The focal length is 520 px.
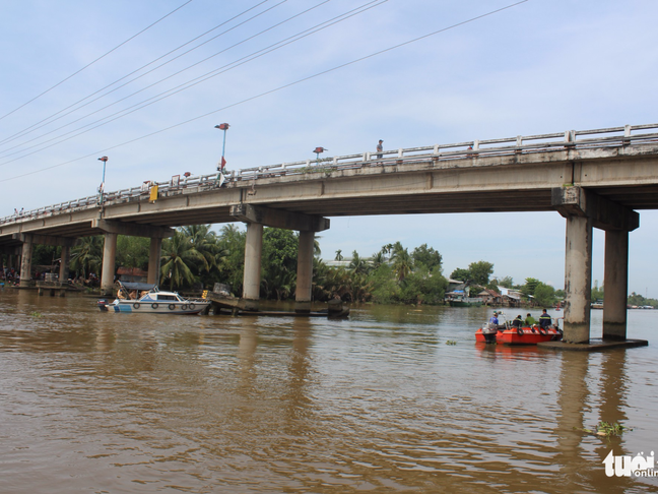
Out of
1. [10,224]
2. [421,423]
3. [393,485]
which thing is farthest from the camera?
[10,224]

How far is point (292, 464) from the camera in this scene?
6.86 meters

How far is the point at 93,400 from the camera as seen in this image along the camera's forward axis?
32.1ft

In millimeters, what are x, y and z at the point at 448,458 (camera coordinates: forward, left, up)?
(7310, -1693, -3003)

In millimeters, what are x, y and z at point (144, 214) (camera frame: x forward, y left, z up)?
(50088, 17655, 3070)

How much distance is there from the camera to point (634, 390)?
13.7 meters

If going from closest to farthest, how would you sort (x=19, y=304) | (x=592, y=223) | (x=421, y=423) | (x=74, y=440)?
1. (x=74, y=440)
2. (x=421, y=423)
3. (x=592, y=223)
4. (x=19, y=304)

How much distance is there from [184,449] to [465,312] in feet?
235

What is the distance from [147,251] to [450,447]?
73.4 meters

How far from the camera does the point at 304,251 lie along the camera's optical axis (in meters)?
42.8

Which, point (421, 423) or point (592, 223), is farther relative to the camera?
point (592, 223)

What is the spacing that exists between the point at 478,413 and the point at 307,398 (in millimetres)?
3488

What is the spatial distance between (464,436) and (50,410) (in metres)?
7.05

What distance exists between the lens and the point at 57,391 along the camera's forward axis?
10396 mm

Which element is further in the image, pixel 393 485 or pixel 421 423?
pixel 421 423

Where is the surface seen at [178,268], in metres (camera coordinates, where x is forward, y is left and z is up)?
(69.05, 19.94, -2.88)

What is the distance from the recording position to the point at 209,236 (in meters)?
77.4

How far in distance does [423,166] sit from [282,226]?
1572 centimetres

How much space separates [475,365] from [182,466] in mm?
12822

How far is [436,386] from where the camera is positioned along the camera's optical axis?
12917 mm

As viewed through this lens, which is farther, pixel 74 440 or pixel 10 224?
pixel 10 224

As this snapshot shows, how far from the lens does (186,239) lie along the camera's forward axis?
236 ft

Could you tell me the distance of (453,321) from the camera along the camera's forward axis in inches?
1869
